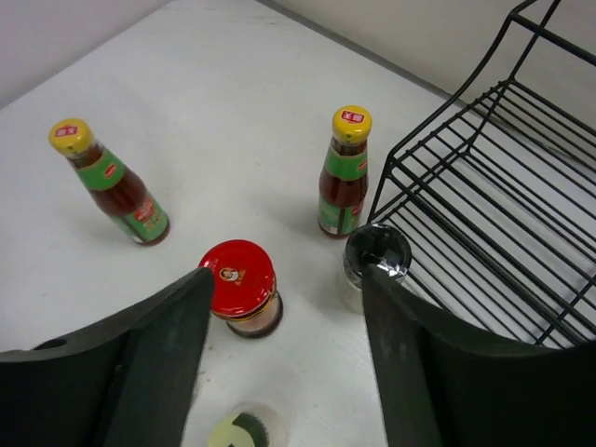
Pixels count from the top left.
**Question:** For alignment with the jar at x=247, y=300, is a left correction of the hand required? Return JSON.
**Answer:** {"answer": true}

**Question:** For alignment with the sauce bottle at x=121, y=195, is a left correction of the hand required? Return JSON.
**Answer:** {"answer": true}

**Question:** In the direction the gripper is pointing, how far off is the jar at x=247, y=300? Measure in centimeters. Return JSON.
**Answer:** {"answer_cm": 6.1}

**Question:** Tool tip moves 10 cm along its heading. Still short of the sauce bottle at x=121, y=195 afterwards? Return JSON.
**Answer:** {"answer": true}

